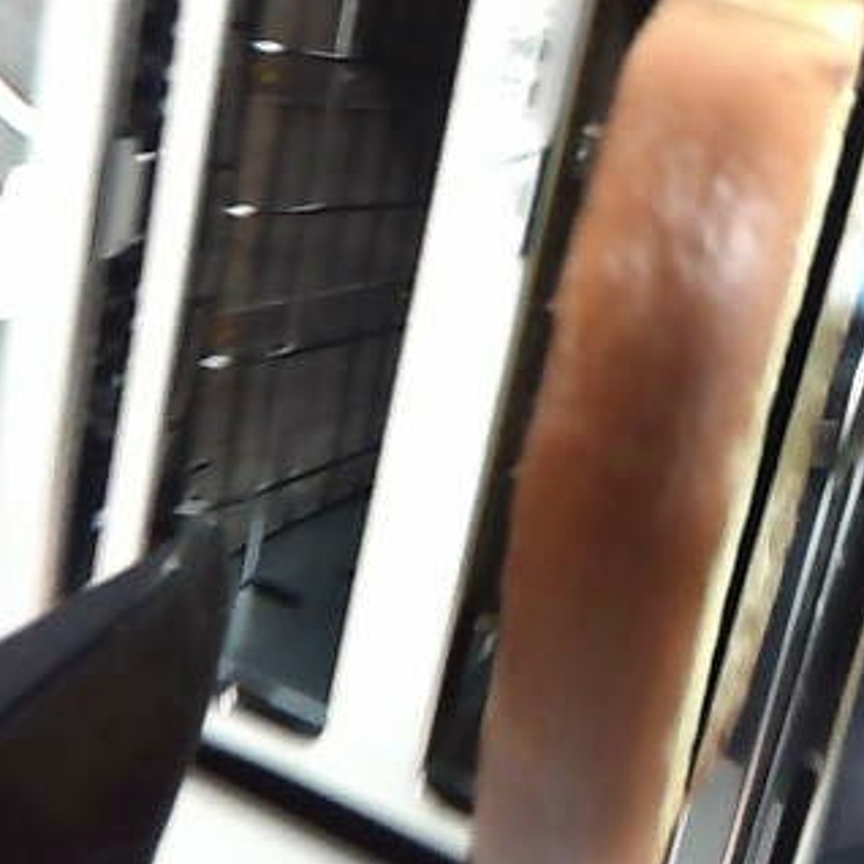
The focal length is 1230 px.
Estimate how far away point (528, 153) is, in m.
0.155
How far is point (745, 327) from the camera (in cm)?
10.4
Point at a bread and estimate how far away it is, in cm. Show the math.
Position in the image: (683, 278)
Endpoints: (533, 415), (755, 469)
Apparent size = sqrt((755 - 533)^2 + (469 - 415)^2) = 228 px
Actual size: about 2.0 cm
Depth = focal length * actual size / apparent size = 1230 * 2.0 / 228 = 10.8 cm
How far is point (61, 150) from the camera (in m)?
0.183
